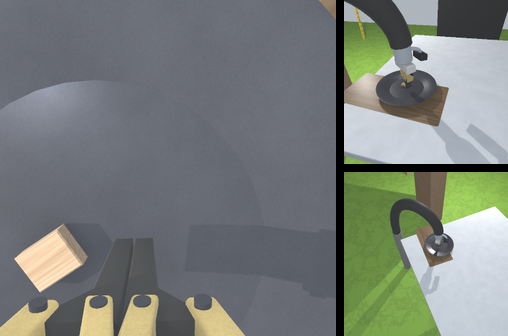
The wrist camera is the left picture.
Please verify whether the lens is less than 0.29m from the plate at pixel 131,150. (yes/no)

Yes.

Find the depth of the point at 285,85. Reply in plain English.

By my estimate, the point at 285,85 is 0.12m from the camera.

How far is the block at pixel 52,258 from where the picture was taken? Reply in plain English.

The depth of the block at pixel 52,258 is 0.13m.

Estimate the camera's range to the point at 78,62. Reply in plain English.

The camera is separated from the point at 78,62 by 0.13m.

